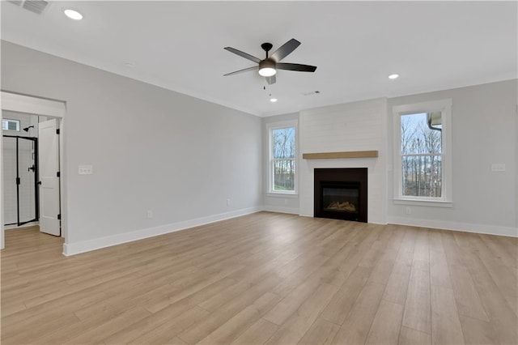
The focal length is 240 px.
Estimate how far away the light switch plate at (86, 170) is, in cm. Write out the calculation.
Edge pixels: (78, 169), (93, 169)
Actual size ≈ 21.8 cm
Size in the image = 93 - 78 = 15 px
Depth = focal length * actual size / size in the image = 240 * 21.8 / 15 = 348.8 cm
